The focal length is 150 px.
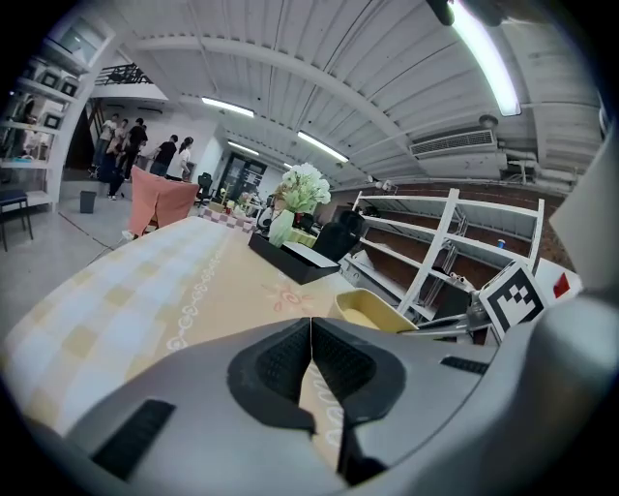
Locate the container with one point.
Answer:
(373, 312)

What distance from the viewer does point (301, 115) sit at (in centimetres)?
239.1

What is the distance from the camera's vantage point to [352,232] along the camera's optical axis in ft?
3.660

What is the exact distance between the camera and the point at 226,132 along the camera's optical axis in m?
3.818

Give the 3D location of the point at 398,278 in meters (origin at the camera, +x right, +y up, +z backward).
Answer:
(1.513, -0.540, -2.199)

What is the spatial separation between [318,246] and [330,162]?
386.3 cm

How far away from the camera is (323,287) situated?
1.265ft

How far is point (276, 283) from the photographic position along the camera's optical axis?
300 mm

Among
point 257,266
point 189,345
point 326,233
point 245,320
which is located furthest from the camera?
point 326,233

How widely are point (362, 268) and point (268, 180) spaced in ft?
14.482

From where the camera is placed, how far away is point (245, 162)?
4.500 m

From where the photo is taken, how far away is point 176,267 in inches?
7.49

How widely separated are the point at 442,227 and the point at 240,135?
230.75 inches

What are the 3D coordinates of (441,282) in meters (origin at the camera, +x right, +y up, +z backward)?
(1.731, -0.471, -1.493)

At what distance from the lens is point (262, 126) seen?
3037 millimetres

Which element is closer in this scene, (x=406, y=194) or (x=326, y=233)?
(x=326, y=233)

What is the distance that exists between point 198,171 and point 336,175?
4539 millimetres

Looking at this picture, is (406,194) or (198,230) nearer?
(198,230)
